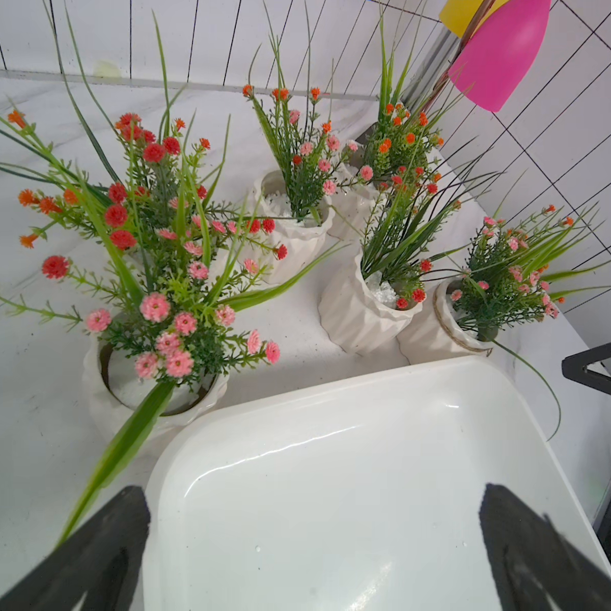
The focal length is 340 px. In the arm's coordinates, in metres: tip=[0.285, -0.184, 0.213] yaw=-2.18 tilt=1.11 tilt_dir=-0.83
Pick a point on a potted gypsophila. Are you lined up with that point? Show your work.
Potted gypsophila: pixel (362, 322)
Where the gripper would land, going straight down: (191, 533)
Offset right in the image ≈ 0.123 m
Offset up in the image ≈ 0.163 m
Image right, in the arm's axes = (cos(yaw), sin(yaw)) = (cos(-2.18), sin(-2.18)) = (-0.572, -0.820)
Image up, in the arm's axes = (-sin(yaw), cos(yaw)) = (0.820, -0.572)
Move = offset right · image right + offset up · image up = 0.123 · (-0.572, -0.820) + 0.163 · (0.820, -0.572) = (0.063, -0.194) m
Goal = tip + move = (0.285, -0.184) + (0.063, -0.194) = (0.348, -0.378) m
Distance to move = √(0.063² + (-0.194)²) = 0.204 m
Lined up (within 0.02 m)? 0.204 ≥ 0.02, so no
